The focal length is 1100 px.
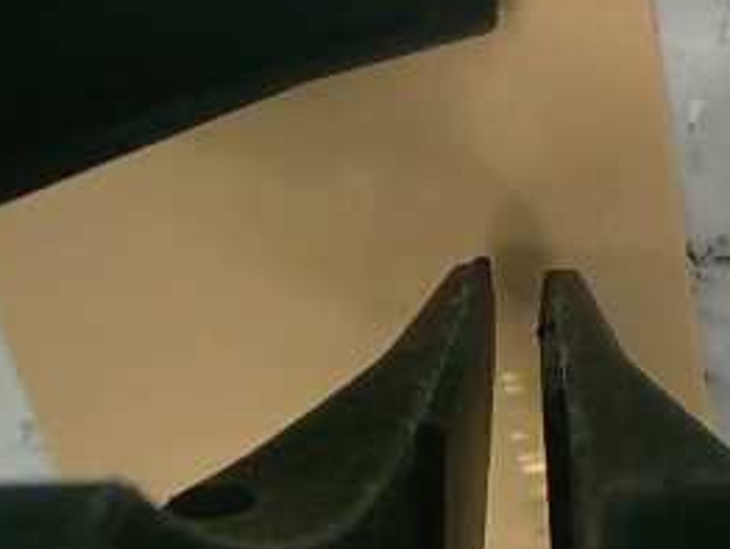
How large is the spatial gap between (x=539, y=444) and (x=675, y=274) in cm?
3.7

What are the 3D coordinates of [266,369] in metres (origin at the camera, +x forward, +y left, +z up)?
(0.181, 0.015, -0.015)

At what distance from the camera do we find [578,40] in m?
0.14

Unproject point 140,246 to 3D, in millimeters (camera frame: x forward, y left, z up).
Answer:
(176, 33, 5)

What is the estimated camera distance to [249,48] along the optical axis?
119mm

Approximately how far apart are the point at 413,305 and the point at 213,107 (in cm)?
6.0

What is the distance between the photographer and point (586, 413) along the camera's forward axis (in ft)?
0.31

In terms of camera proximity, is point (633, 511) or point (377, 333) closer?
point (633, 511)

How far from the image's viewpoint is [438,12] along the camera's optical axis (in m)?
0.13

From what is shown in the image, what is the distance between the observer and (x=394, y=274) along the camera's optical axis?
0.17m

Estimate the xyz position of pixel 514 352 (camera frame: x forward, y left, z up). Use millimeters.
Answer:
(167, -23, -12)

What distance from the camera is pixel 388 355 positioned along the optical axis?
0.373 feet

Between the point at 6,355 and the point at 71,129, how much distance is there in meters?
0.10

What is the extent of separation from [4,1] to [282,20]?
29mm

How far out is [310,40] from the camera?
12.2 cm

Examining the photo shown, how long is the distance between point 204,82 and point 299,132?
0.141 feet

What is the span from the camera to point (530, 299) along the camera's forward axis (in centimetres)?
16.2

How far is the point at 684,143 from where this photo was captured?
0.479ft

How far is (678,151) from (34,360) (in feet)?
0.36
